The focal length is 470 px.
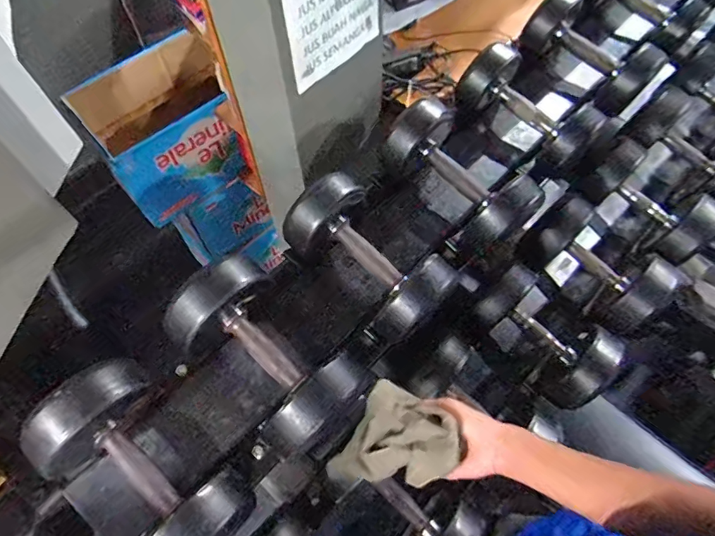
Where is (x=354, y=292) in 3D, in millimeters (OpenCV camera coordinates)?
(-5, 38, 749)

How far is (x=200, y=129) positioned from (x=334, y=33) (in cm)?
47.0

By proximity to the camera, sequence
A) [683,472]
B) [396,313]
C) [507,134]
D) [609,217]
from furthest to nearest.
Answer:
[609,217] → [683,472] → [507,134] → [396,313]

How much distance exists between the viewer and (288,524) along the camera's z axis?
0.78 m

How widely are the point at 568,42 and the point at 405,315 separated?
2.215 ft

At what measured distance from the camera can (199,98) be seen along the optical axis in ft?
4.29

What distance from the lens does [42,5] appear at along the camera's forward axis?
1.68 meters

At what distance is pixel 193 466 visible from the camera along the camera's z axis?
64.6 cm

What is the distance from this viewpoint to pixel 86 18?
1778mm

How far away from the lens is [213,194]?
1.30m

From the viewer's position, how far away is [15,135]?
2.399ft

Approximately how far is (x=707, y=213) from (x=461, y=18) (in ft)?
2.61

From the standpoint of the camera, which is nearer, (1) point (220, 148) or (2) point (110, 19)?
(1) point (220, 148)

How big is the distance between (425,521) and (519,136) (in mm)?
719

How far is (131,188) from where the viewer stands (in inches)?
44.06

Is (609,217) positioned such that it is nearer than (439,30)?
Yes

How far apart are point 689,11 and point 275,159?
0.89 meters

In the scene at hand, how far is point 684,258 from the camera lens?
1.18 m

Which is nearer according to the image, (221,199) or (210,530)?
(210,530)

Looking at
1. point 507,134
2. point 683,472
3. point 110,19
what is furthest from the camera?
point 110,19

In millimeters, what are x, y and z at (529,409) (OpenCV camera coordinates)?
(355, 294, 996)

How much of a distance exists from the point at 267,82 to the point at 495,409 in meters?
0.79

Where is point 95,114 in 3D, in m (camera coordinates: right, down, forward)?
(-0.692, -0.404, 1.222)
